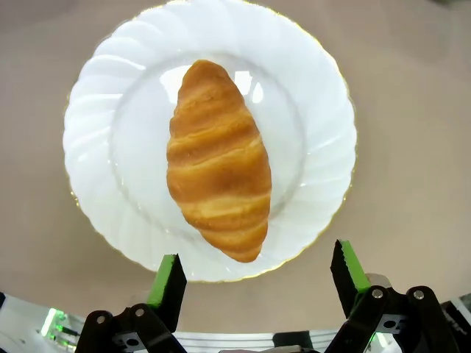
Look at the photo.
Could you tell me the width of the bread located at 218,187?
I'd say 2.6 in.
